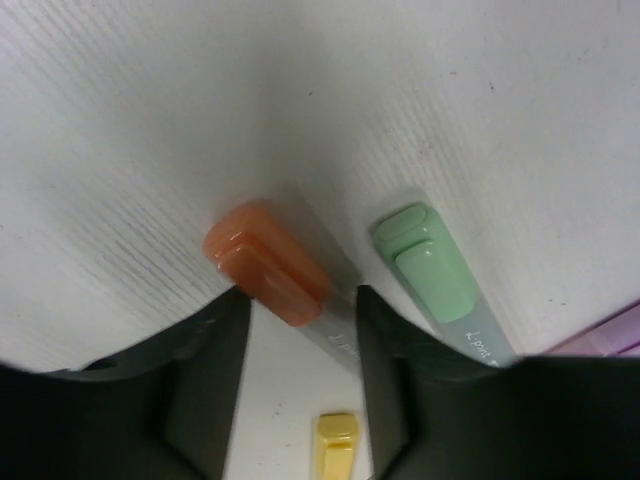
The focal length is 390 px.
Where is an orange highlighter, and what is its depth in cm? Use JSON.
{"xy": [250, 247], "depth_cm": 11.7}
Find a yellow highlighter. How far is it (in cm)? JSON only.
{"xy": [336, 429], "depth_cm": 20.2}
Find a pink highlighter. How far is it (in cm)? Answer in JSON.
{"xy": [616, 335], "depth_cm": 17.2}
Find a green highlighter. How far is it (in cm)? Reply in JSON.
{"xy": [414, 242], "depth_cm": 13.0}
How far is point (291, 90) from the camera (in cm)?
10.6
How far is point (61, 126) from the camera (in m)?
0.107
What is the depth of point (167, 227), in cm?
12.9
